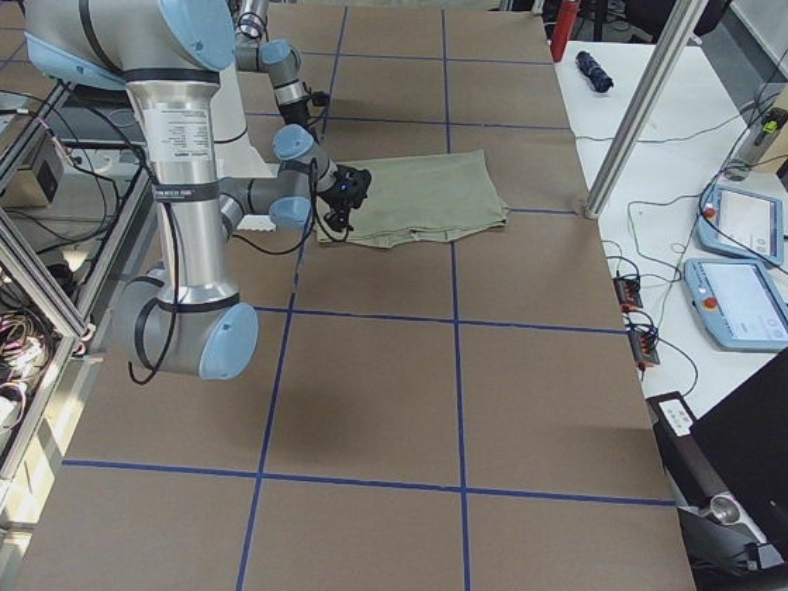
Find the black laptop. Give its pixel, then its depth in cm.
(742, 463), 91.4 cm
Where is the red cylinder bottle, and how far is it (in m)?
(564, 23), 1.992 m
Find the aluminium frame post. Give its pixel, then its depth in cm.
(677, 37), 103.3 cm
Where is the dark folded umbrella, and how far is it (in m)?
(591, 71), 2.021 m
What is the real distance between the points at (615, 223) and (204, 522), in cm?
140.4
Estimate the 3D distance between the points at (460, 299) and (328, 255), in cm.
35.9
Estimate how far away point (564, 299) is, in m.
1.276
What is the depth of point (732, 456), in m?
0.931
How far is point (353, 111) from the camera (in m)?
1.732
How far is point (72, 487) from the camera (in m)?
1.005
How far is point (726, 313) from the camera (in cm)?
135.1
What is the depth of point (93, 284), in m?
2.229
